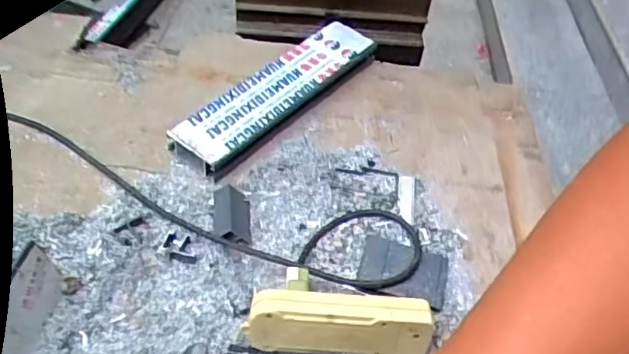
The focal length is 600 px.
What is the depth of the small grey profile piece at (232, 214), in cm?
64.4
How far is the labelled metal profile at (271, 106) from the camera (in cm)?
78.9
